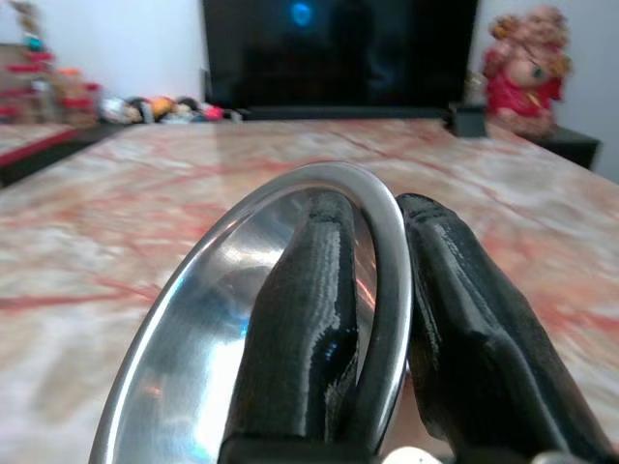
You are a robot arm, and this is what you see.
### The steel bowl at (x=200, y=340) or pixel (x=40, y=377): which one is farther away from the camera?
pixel (x=40, y=377)

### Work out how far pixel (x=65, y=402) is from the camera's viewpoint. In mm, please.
225

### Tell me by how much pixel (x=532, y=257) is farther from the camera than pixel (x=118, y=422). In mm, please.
226

